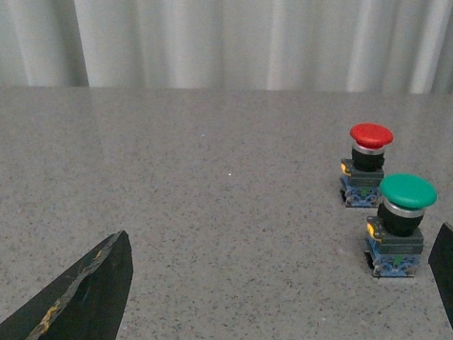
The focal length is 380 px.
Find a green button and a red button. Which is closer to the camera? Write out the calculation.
Green button: pixel (407, 190), depth ≈ 26.1 cm
Red button: pixel (369, 135), depth ≈ 33.6 cm
Compare the depths: 26.1 < 33.6
Closer to the camera: green button
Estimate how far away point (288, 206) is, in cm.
36.8
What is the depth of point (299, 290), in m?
0.277
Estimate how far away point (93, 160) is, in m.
0.446
